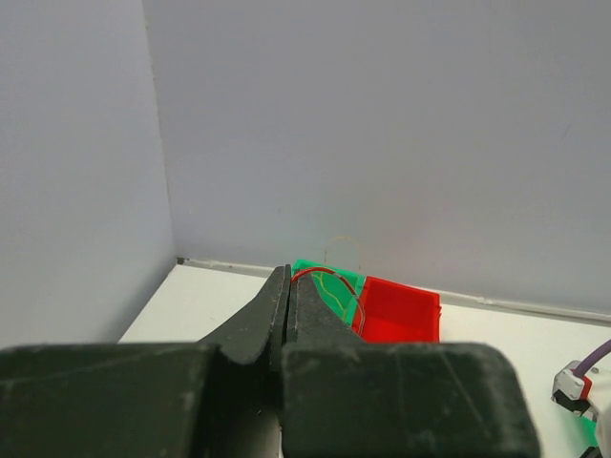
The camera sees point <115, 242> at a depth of 21.9in.
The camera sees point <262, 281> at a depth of 27.9in.
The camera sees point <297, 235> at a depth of 28.2in.
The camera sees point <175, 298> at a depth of 25.5in.
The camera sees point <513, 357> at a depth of 23.3in.
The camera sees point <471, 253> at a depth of 27.0in.
